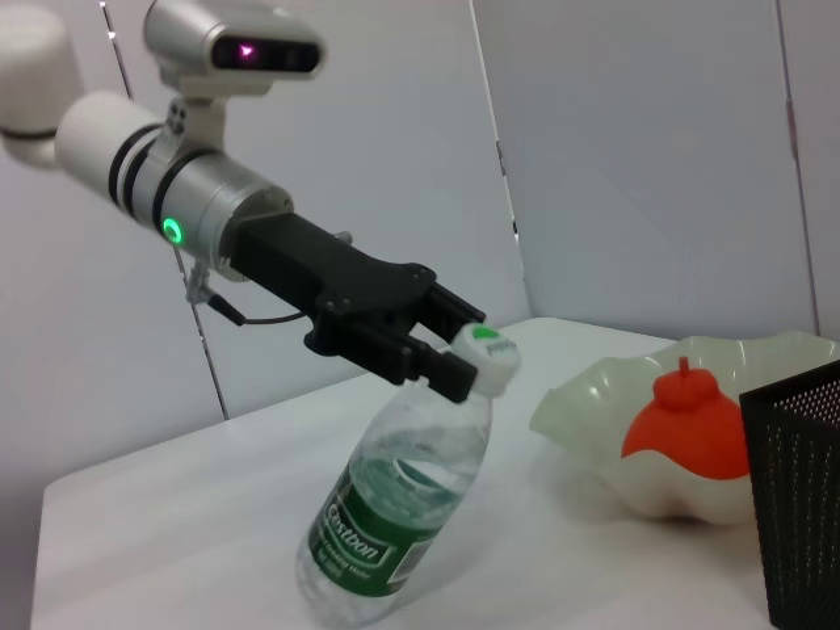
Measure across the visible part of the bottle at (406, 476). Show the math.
Physical size ≈ 5.8 cm
Endpoints: (357, 445), (456, 507)
Size in the image = √((456 − 357)² + (507 − 445)²) = 117 px
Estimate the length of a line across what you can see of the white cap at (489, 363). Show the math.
Physical size ≈ 3.2 cm
Endpoints: (454, 341), (511, 377)
Size in the image = √((511 − 454)² + (377 − 341)²) = 67 px
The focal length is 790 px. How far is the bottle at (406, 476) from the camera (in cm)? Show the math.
Distance from the camera = focal length × physical size / size in the image = 790 × 5.8 / 117 = 39.2 cm
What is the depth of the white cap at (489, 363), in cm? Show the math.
Distance from the camera = focal length × physical size / size in the image = 790 × 3.2 / 67 = 37.7 cm
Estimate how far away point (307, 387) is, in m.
0.90
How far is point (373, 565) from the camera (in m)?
0.40
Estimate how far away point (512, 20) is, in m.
0.89
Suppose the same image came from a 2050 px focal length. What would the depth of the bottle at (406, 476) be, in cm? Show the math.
Distance from the camera = focal length × physical size / size in the image = 2050 × 5.8 / 117 = 101.6 cm
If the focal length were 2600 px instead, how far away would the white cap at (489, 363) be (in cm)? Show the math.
Distance from the camera = focal length × physical size / size in the image = 2600 × 3.2 / 67 = 124.2 cm
